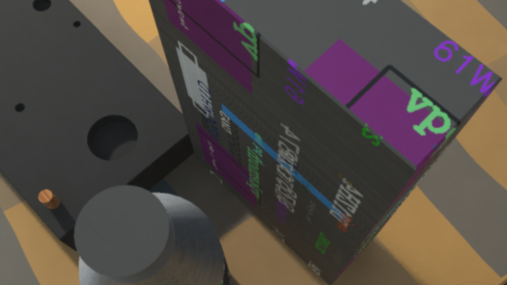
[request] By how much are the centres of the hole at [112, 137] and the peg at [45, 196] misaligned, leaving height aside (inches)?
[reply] 2 inches
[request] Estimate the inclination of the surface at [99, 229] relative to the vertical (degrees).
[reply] 90 deg
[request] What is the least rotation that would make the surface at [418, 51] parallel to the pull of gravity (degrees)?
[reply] 90 deg
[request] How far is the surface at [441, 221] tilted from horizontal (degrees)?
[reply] 0 deg
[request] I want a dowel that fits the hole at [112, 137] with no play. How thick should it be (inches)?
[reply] 1 inch
